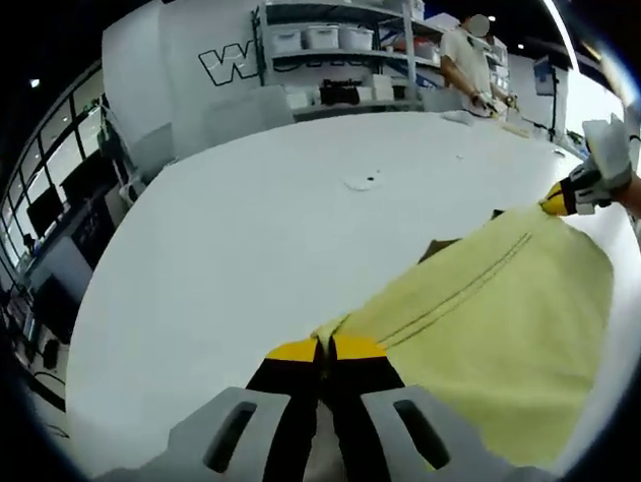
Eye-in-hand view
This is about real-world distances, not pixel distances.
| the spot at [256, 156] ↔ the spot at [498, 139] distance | 772 millimeters. |
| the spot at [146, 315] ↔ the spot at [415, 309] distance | 229 millimeters. |
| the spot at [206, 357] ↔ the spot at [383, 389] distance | 118 millimeters. |
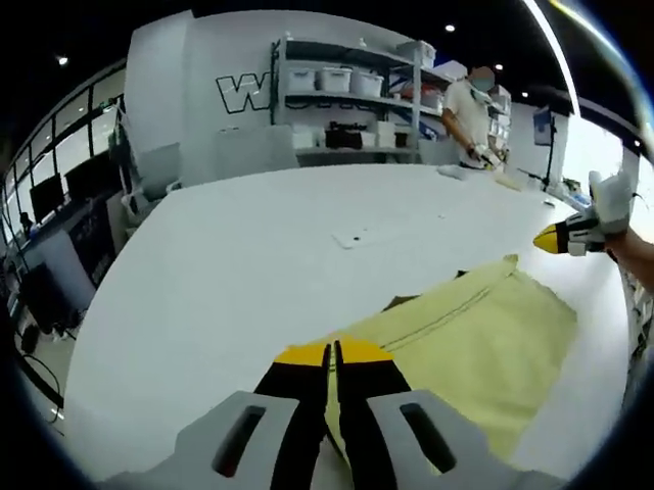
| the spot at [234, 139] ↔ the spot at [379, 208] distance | 877 millimeters. |
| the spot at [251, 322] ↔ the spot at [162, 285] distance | 163 millimeters. |
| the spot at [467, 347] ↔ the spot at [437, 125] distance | 3646 millimeters. |
